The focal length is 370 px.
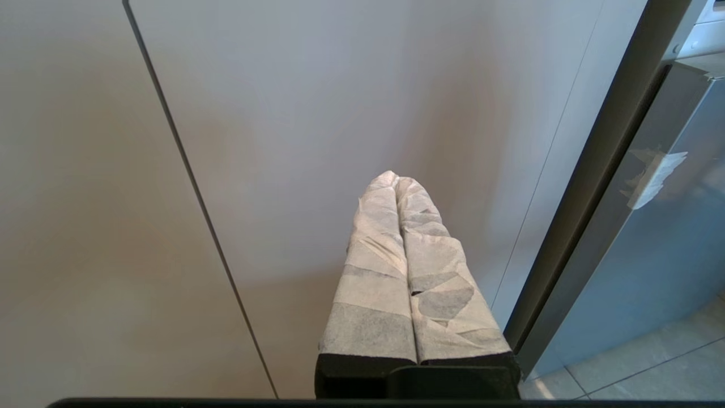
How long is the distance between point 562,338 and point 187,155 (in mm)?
787

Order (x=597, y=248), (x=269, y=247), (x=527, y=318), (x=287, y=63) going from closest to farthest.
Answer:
(x=287, y=63)
(x=269, y=247)
(x=597, y=248)
(x=527, y=318)

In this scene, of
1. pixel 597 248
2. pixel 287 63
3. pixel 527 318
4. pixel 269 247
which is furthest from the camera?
pixel 527 318

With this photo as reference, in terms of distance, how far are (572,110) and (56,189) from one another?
0.563 metres

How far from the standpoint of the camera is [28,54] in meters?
0.246

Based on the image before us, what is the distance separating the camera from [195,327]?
462 mm

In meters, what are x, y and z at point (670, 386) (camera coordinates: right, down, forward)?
(0.750, 0.433, 0.886)

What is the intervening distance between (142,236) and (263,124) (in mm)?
162

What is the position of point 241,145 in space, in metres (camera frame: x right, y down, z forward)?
(-0.109, -0.057, 0.340)

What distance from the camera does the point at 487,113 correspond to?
0.425 meters

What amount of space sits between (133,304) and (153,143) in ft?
0.658

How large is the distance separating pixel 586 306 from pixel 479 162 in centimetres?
43.2

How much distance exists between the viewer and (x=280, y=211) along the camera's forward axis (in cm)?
40.2

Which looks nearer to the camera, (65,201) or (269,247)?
(65,201)

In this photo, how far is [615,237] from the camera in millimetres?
556

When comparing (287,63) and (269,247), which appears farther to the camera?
(269,247)

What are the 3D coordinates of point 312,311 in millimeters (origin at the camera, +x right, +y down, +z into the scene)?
(-69, 149, 531)

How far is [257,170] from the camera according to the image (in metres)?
0.361

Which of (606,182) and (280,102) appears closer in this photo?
(280,102)

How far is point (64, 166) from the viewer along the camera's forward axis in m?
0.295

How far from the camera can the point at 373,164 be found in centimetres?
40.8

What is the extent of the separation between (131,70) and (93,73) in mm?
24

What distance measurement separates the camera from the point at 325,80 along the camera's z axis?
0.331 m
